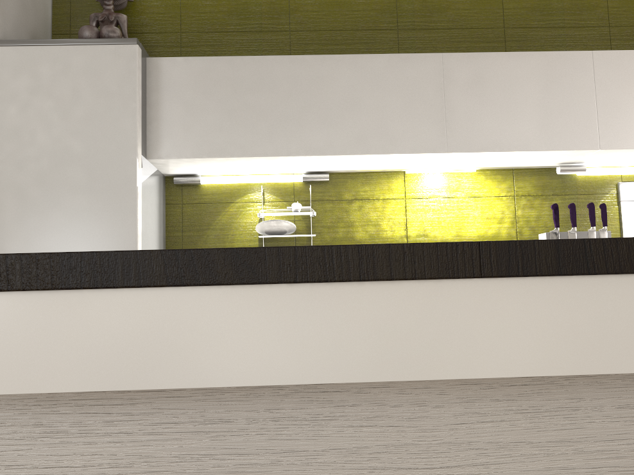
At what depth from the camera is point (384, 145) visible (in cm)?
236

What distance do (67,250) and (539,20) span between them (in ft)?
7.88

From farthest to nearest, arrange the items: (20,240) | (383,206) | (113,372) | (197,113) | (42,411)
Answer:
(383,206) → (197,113) → (20,240) → (42,411) → (113,372)

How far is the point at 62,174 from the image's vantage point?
2165 millimetres

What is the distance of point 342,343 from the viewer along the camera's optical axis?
2.64ft

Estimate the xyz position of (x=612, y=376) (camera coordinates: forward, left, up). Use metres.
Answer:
(1.02, -0.53, -0.25)

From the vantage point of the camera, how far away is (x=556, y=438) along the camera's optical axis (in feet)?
3.30

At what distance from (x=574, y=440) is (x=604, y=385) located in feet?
0.37

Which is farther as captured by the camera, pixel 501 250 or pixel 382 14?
pixel 382 14

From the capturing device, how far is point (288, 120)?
7.72 ft

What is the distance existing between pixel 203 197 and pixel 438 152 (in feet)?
3.56

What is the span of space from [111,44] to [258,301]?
1.80 meters

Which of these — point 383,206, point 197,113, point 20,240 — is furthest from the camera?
point 383,206

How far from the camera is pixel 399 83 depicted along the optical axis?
2.39m

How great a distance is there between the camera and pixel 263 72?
7.78ft

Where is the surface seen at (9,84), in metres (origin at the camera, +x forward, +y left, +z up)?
(2.19, 1.19, 0.59)

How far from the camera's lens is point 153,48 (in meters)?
2.71

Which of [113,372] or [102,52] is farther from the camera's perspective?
[102,52]

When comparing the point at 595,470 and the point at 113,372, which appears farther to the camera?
the point at 595,470

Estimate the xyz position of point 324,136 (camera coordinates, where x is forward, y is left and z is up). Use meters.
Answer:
(2.35, -0.03, 0.42)

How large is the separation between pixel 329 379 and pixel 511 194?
2.14m

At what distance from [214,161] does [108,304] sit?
1655 millimetres

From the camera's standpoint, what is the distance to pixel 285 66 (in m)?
2.38
